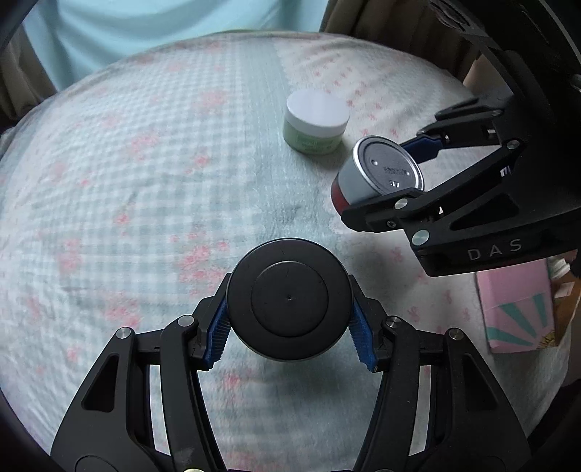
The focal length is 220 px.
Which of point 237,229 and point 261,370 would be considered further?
point 237,229

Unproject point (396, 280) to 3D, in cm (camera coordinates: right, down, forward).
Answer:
(9.6, 5.2, 18.3)

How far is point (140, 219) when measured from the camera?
0.176 m

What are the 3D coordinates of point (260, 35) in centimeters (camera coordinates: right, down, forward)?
(-6.4, -39.5, 34.5)

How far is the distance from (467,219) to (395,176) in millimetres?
67

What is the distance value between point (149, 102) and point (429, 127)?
13.71 inches

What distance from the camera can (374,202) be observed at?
0.111 metres

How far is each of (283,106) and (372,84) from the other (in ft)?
0.607

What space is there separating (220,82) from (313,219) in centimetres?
25.3

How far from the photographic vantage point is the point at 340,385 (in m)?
0.138

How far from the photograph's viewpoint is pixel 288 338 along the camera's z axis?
0.250 ft

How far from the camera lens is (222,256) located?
0.174 meters

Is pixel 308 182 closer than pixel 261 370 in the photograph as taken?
No

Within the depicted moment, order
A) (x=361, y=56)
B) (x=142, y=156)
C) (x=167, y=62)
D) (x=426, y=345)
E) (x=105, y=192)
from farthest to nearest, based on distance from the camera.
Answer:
(x=361, y=56), (x=167, y=62), (x=142, y=156), (x=105, y=192), (x=426, y=345)

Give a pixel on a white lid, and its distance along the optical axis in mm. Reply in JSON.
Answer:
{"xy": [316, 122], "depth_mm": 199}

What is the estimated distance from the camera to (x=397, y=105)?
29.4cm

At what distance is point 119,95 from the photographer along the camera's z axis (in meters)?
0.257

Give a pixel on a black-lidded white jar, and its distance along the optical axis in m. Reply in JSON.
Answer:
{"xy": [289, 298], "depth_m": 0.081}

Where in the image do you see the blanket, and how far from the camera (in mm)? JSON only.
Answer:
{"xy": [145, 200], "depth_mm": 185}

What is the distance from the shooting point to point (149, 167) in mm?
200
